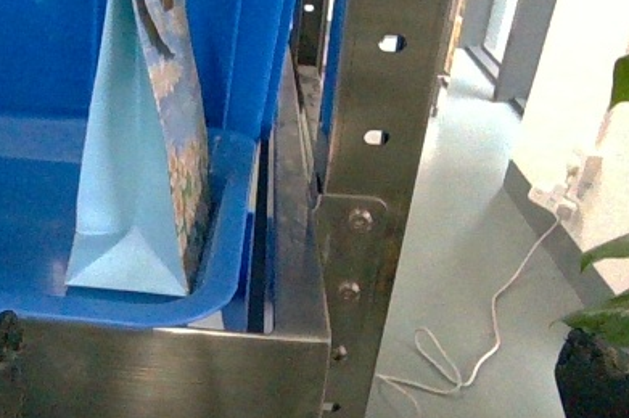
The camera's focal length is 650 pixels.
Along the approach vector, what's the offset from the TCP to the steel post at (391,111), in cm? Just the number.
22.1
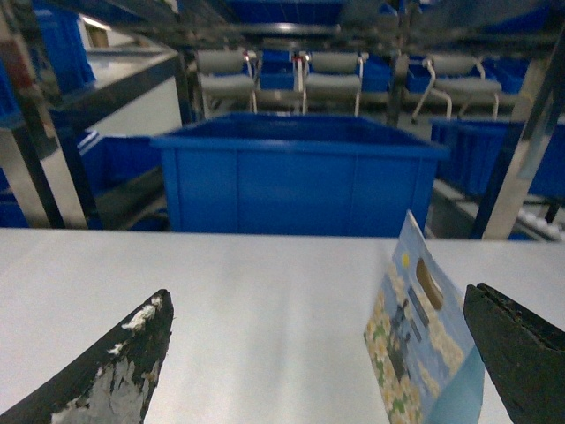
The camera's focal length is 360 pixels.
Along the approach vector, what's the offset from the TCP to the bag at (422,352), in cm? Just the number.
9.6
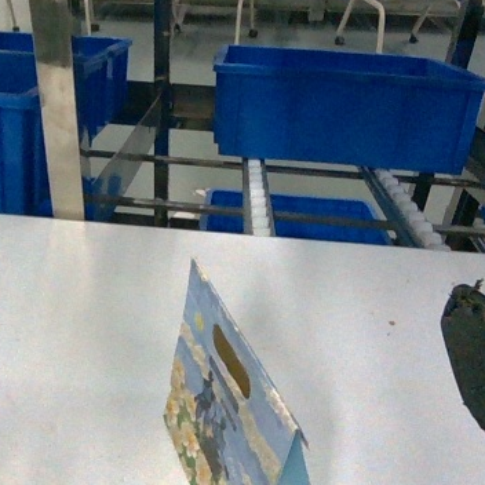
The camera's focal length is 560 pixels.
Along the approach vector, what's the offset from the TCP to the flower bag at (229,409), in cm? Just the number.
12.5
